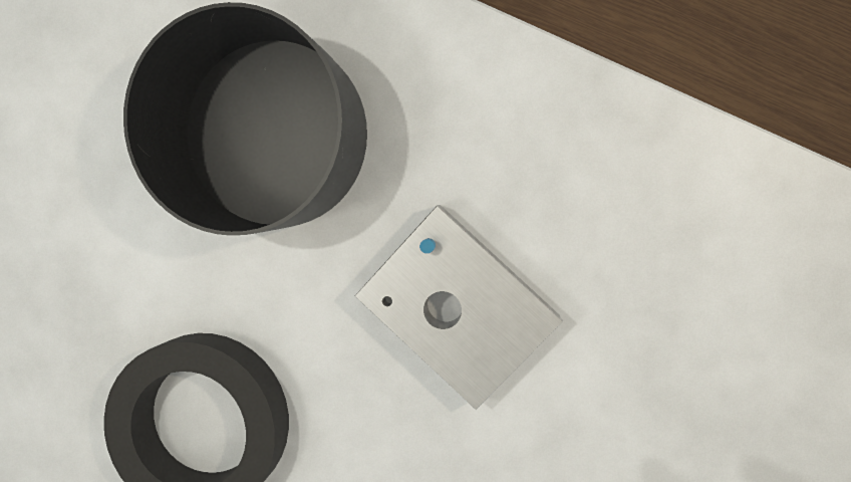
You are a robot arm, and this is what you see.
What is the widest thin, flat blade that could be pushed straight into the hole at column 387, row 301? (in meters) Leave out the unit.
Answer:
0.006
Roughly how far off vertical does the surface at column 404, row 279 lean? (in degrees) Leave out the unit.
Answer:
90
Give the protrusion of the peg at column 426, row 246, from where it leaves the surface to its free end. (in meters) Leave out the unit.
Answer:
0.009
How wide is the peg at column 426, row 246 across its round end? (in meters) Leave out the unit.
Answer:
0.008
